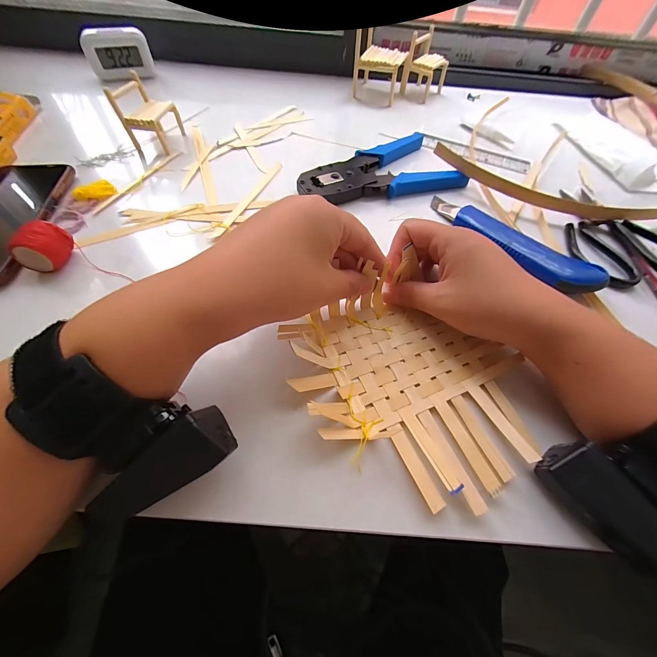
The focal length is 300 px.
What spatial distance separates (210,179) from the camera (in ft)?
1.129

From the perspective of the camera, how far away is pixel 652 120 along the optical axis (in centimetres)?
46.0

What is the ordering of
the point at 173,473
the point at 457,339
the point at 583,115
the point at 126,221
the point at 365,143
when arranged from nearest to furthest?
the point at 173,473 < the point at 457,339 < the point at 126,221 < the point at 365,143 < the point at 583,115

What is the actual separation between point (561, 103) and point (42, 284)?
74.5 centimetres

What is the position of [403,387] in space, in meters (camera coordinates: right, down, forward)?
(0.055, 0.043, 0.222)

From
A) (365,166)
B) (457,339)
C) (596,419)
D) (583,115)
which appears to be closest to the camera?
(596,419)

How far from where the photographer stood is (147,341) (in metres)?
0.138

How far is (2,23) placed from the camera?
0.500m

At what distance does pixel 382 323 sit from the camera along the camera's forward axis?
254 millimetres

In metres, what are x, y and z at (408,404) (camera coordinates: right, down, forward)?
(0.057, 0.053, 0.214)

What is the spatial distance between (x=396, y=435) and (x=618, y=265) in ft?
0.934

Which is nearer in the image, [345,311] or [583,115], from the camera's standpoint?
[345,311]

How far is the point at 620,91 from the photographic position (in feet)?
1.610

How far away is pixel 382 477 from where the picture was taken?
0.194 metres

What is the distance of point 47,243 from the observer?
9.70 inches

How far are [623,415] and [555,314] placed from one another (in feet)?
0.217

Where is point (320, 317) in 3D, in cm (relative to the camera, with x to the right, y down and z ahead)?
(-0.7, -0.9, 24.7)

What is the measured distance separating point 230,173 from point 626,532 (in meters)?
0.438

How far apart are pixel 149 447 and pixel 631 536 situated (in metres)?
0.251

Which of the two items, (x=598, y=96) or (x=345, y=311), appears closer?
(x=345, y=311)

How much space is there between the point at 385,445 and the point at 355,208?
0.245 m

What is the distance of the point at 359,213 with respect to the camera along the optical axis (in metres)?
0.329

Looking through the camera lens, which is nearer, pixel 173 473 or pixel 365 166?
pixel 173 473
